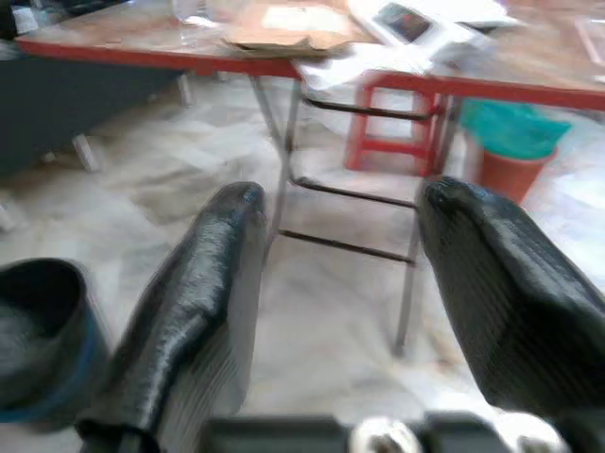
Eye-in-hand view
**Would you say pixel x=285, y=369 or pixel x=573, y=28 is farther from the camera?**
pixel x=285, y=369

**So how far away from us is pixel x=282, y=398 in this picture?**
33.7 inches

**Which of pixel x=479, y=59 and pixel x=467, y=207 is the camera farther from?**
pixel x=479, y=59

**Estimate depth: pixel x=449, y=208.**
3.0 inches

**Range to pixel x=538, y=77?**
14.9 inches

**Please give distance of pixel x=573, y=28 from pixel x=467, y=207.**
23.4 inches

